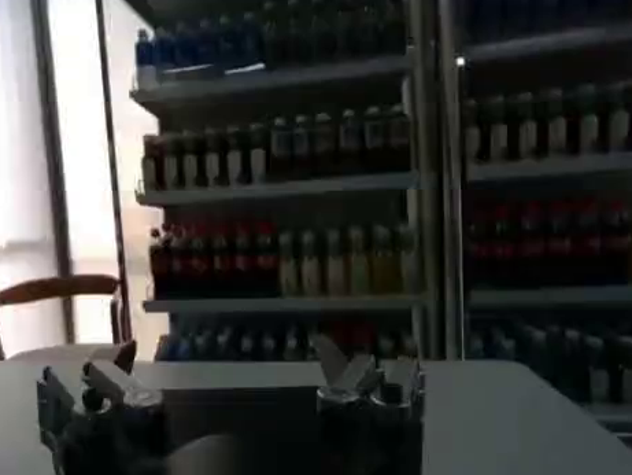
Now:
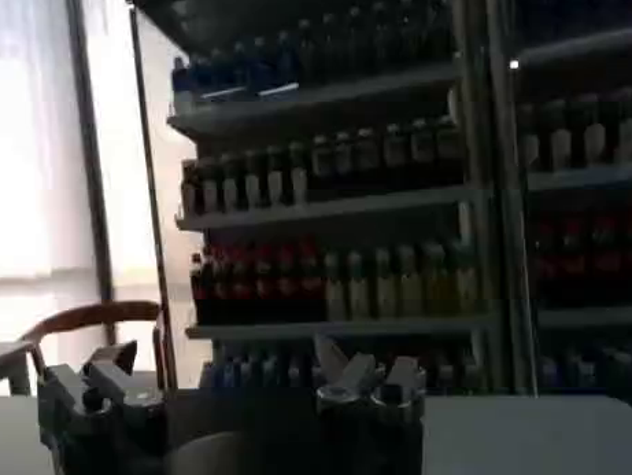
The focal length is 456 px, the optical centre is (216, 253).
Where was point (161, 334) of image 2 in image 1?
[118, 307]
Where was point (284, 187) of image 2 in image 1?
[243, 166]
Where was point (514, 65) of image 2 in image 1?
[460, 61]
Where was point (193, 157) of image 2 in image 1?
[155, 132]
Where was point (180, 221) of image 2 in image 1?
[140, 196]
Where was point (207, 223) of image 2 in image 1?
[167, 198]
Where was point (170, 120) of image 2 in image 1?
[133, 94]
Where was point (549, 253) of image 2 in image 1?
[483, 238]
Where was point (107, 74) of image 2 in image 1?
[69, 42]
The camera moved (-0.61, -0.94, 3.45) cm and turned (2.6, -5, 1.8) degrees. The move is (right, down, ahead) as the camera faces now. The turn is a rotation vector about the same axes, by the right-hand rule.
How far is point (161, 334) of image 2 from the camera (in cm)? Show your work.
Same point in image 1: (118, 307)
Lens distortion: small
With the camera's turn undone = (118, 307) rotated by (-2.6, 5, -1.8) degrees = (161, 330)
Disparity in y = 330 − 334 = -4 px, too small to triangulate
Depth by eye ≈ 159.1 cm
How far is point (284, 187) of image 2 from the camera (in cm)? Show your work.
Same point in image 1: (243, 166)
Lens distortion: small
With the camera's turn undone = (243, 166) rotated by (-2.6, 5, -1.8) degrees = (280, 185)
Disparity in x = 280 − 284 = -4 px, too small to triangulate
Depth by eye ≈ 141.3 cm
